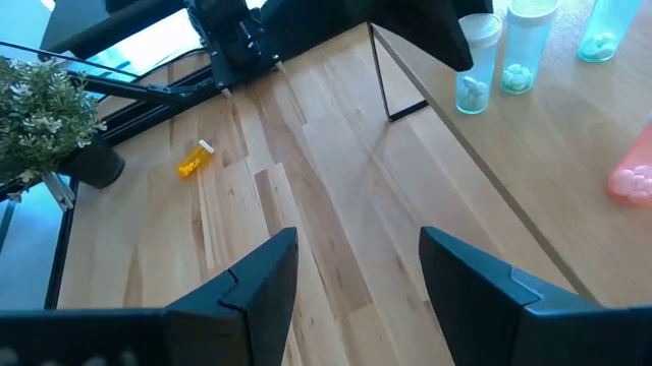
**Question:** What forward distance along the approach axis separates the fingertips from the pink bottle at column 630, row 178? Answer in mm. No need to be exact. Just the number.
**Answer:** 69

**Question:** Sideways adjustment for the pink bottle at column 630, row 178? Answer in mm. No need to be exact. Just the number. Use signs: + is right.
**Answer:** +148

